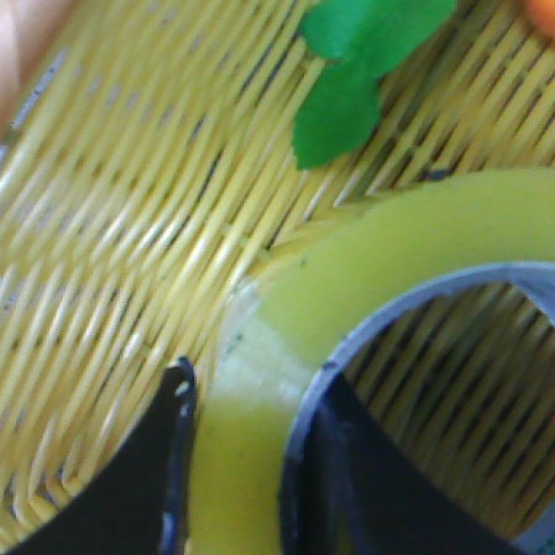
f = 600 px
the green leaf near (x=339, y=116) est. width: 17mm
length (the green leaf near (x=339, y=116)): 25mm
